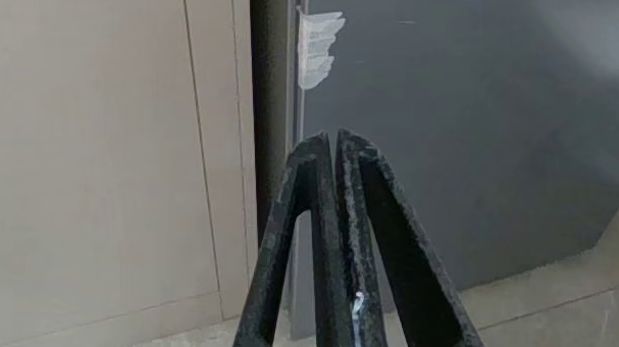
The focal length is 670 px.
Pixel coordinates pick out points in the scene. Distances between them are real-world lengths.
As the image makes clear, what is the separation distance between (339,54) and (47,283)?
0.54 meters

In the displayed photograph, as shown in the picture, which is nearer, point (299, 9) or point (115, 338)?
point (299, 9)

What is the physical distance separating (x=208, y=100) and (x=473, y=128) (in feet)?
1.11

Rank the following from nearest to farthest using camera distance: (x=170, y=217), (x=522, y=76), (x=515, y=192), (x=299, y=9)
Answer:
1. (x=299, y=9)
2. (x=522, y=76)
3. (x=170, y=217)
4. (x=515, y=192)

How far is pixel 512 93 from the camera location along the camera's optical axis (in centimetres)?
82.0

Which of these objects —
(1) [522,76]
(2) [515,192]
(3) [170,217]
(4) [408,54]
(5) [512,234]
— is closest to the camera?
(4) [408,54]

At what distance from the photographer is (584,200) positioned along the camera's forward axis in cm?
111.6

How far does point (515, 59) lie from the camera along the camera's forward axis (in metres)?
0.78

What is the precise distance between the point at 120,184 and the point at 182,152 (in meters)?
0.09

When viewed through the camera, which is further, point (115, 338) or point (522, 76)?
point (115, 338)

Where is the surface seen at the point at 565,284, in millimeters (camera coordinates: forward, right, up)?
(1241, 475, -207)

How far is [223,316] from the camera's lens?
3.783 ft

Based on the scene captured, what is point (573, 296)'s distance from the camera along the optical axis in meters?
1.22

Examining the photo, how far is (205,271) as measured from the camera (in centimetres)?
103.6

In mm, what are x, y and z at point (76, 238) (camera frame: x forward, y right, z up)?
(865, -311, -87)

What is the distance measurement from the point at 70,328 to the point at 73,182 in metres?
0.34

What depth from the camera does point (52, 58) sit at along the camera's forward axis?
65.0 centimetres

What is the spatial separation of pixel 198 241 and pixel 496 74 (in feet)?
1.57

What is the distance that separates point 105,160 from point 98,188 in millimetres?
50

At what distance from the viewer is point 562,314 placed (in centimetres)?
119.8

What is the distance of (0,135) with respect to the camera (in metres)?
0.69

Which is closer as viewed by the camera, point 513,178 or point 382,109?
point 382,109

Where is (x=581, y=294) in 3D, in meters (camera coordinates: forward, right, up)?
(1.228, 0.500, -0.223)
